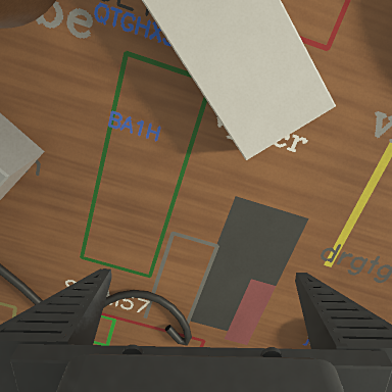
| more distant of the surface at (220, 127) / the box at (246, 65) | The surface at (220, 127). |
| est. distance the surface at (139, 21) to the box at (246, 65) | 0.067 m. |
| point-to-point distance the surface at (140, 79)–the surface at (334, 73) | 0.114 m. |
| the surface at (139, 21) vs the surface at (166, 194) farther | The surface at (166, 194). |
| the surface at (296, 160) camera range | 0.241 m. |
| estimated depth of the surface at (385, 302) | 0.283 m. |
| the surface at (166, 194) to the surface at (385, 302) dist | 0.185 m. |
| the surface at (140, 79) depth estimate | 0.226 m. |
